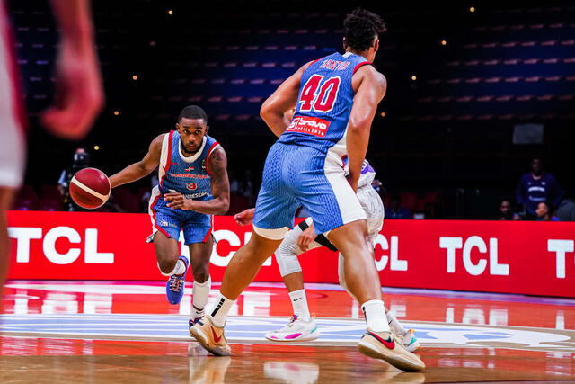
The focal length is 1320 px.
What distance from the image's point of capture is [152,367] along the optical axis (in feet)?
19.6

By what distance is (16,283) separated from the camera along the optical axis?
15.7 metres

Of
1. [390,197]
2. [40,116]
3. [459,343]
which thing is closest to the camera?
[40,116]

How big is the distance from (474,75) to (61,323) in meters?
16.8

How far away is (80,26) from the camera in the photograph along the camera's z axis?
8.57 feet

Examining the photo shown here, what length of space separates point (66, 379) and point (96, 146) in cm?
2071

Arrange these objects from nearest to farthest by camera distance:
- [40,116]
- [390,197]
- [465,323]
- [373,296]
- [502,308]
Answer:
[40,116], [373,296], [465,323], [502,308], [390,197]

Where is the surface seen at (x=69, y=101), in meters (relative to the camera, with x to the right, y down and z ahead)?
(-0.44, -0.18, 2.65)

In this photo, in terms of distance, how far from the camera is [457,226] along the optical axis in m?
16.0

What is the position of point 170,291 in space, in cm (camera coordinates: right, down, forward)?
(-81, 69, 919)

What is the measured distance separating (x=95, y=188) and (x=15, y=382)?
3.68 meters

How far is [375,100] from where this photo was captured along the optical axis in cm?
629

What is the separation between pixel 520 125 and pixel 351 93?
60.1 feet

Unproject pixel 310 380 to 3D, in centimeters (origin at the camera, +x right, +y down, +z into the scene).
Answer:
(10, 79, 551)

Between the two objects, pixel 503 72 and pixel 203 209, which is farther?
pixel 503 72

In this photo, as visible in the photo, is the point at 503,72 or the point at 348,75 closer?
the point at 348,75

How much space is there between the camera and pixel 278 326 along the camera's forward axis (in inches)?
377

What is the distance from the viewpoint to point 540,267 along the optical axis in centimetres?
1522

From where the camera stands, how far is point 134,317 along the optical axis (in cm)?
1032

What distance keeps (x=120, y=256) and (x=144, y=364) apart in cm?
1095

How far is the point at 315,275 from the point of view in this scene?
17.3 meters

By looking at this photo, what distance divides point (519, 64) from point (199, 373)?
19965 millimetres

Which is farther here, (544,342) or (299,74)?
(544,342)
